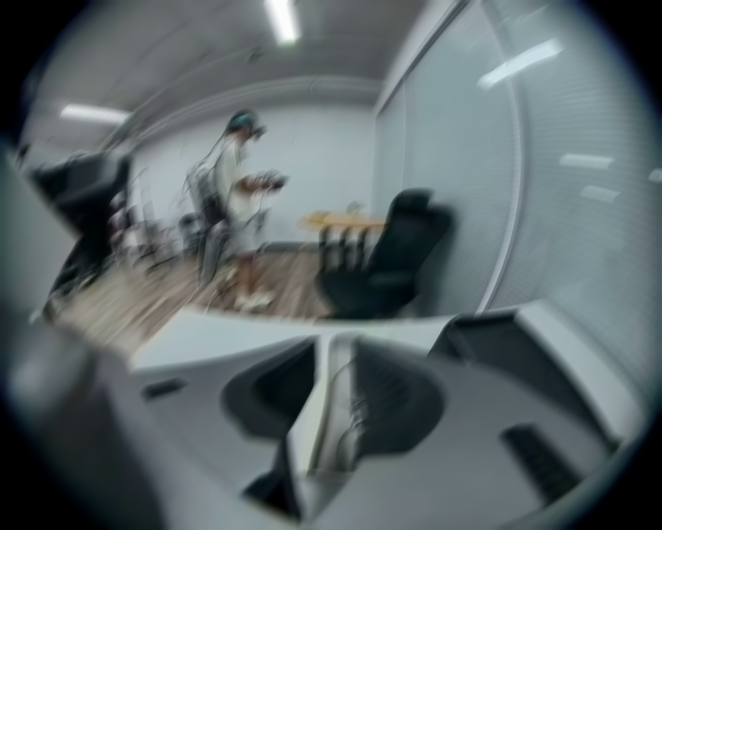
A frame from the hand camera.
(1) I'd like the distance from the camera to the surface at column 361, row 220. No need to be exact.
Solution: Looks like 5 feet.
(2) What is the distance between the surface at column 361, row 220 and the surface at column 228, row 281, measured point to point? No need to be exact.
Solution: Roughly 6 feet.
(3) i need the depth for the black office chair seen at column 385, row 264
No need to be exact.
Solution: Close to 4 feet.
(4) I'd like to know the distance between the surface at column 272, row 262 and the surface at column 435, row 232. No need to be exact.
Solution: Approximately 8 feet.
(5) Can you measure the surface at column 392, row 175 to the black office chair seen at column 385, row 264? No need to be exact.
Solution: Just about 4 feet.
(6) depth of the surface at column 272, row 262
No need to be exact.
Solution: The camera is 8 feet from the surface at column 272, row 262.
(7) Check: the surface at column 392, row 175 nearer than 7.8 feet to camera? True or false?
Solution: true
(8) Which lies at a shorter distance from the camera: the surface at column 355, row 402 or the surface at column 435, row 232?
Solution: It looks like the surface at column 355, row 402 is nearer.
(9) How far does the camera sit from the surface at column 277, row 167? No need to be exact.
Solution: The depth is 8 feet.
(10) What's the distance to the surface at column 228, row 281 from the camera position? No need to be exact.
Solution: Roughly 6 feet from the viewpoint.
